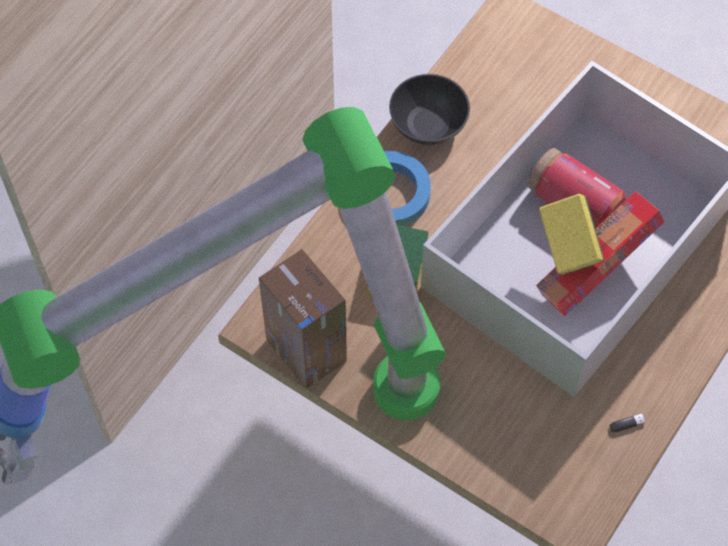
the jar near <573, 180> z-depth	6.9 ft
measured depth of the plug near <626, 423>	6.6 ft
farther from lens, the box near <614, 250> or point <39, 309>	the box near <614, 250>
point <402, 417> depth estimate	6.6 ft
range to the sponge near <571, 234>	6.7 ft
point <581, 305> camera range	6.9 ft
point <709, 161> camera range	7.0 ft
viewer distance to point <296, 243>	7.1 ft
